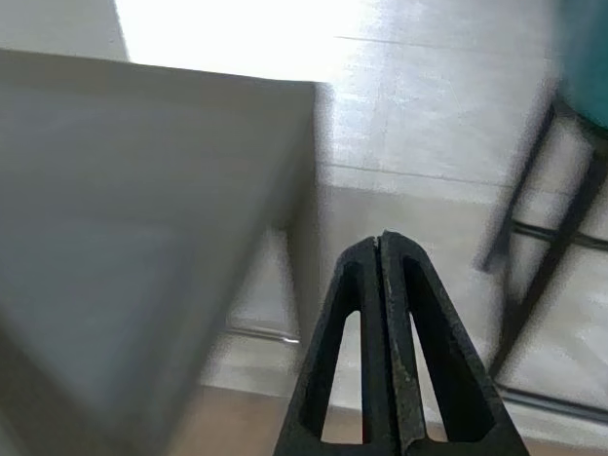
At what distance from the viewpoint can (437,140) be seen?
1.487m

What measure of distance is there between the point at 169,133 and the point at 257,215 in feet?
0.384

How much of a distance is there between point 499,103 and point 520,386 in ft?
2.798

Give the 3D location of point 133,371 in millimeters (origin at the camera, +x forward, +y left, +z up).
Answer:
(334, 92, -77)

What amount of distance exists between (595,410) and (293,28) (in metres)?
1.431

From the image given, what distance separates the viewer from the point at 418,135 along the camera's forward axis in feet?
4.928

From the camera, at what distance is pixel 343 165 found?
4.679 ft

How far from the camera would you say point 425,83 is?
1.677m

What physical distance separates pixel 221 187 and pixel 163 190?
0.132ft

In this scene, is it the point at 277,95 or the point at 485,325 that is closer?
the point at 277,95

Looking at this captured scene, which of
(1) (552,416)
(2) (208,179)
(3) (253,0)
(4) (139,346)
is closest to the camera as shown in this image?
(4) (139,346)

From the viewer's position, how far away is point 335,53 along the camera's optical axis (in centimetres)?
181.4

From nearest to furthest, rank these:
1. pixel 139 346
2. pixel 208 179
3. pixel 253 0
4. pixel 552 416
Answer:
pixel 139 346
pixel 208 179
pixel 552 416
pixel 253 0

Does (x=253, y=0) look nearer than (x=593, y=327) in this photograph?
No

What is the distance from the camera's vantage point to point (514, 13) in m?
1.985

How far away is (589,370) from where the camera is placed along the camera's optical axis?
996 millimetres

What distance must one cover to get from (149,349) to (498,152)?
1.249 metres

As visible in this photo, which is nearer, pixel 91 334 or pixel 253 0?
pixel 91 334

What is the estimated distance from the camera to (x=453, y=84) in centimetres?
167.5

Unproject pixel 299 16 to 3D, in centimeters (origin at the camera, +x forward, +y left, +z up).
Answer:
(199.0, 1.2, 65.1)

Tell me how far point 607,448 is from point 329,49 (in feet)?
4.316

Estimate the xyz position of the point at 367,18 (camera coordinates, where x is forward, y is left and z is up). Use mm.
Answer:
(1969, -197, 641)

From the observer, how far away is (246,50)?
183.4 centimetres
